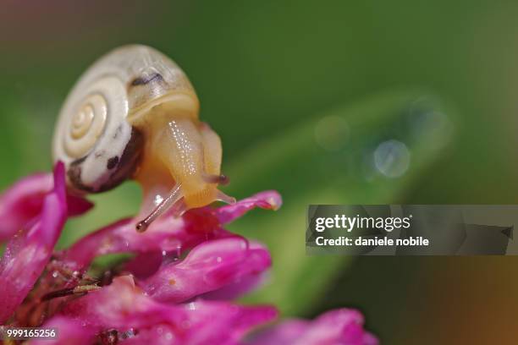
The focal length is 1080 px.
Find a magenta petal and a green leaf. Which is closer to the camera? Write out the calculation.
Magenta petal: pixel (166, 316), depth ≈ 4.5 cm
Green leaf: pixel (333, 179), depth ≈ 6.8 cm
Comparison: 4.5 < 6.8
Closer: magenta petal
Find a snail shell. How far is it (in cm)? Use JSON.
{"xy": [113, 116], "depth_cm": 5.2}
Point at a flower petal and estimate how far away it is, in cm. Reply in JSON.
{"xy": [164, 232], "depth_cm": 5.1}
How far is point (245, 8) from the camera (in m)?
0.080
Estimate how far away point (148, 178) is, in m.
0.053
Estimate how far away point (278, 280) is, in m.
0.064
